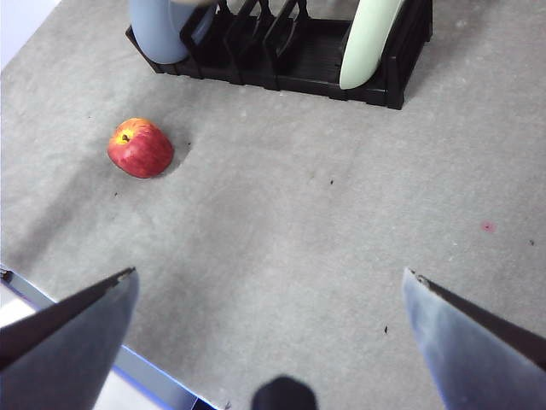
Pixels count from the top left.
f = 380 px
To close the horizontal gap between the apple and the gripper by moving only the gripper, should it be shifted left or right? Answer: left
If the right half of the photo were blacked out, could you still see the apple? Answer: yes
